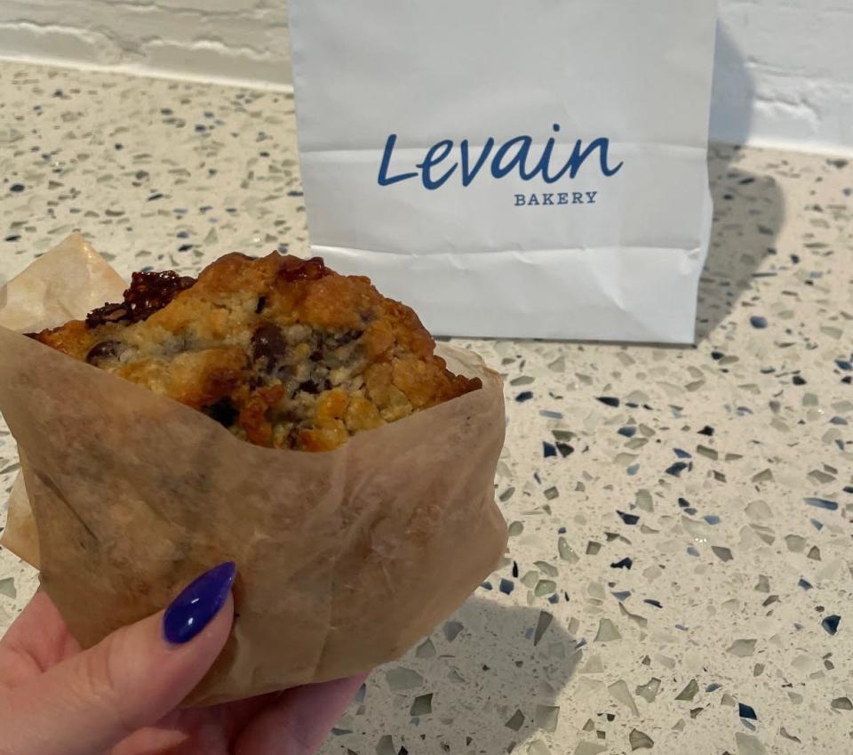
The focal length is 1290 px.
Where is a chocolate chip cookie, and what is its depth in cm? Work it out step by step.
Location: (269, 349)
Endpoints: (31, 334), (479, 381)
Apparent size = √((479 - 31)² + (381 - 334)²) = 450 px
Real size ≈ 9.6 cm
Distance = focal length × real size / apparent size = 1290 × 9.6 / 450 = 27.5 cm
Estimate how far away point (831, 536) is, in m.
0.385
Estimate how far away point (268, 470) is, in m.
0.254
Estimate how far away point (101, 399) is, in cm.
25.7
